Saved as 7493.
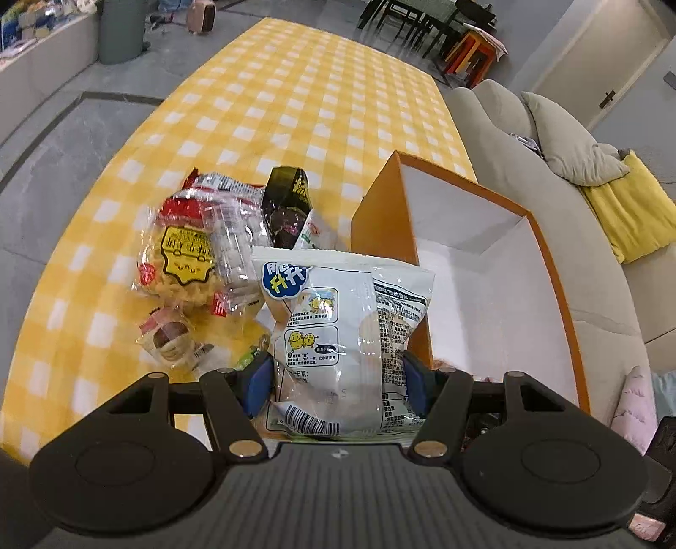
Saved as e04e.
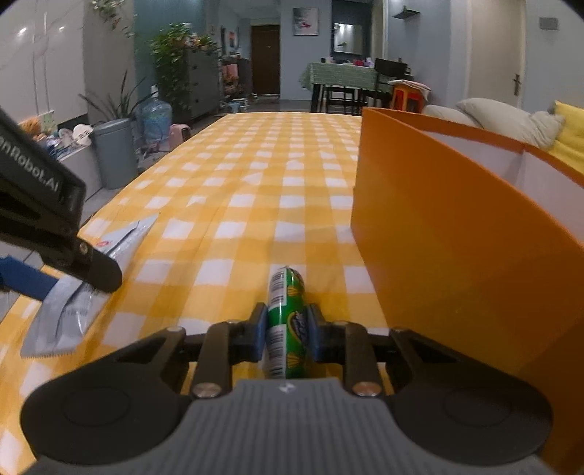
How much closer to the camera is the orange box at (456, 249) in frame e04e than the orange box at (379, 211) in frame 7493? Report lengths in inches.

7.5 inches

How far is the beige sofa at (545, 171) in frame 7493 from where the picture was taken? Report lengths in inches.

31.9 inches

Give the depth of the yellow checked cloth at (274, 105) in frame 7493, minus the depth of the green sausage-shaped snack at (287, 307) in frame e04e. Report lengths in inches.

12.5 inches

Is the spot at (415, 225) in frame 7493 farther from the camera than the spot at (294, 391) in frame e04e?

yes

